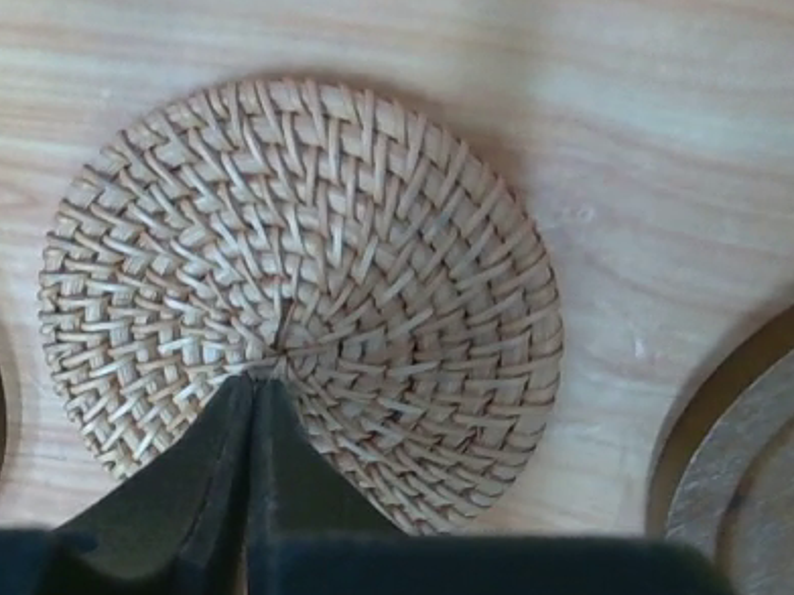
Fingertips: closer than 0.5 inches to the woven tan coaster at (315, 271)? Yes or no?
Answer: No.
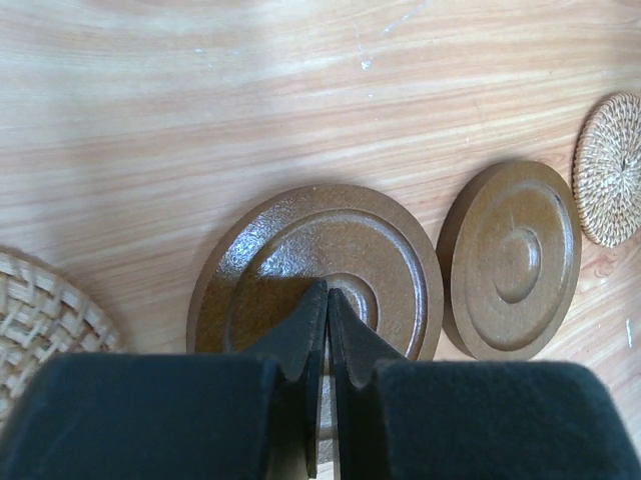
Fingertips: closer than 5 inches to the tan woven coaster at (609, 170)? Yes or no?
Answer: No.
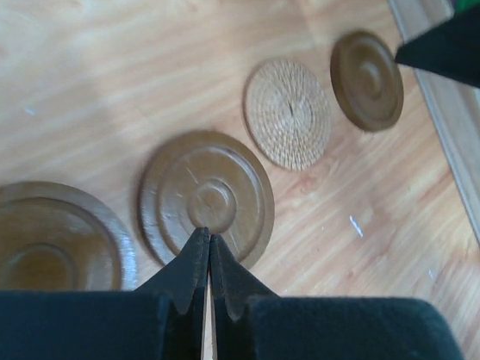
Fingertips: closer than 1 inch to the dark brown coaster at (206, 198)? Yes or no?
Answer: No.
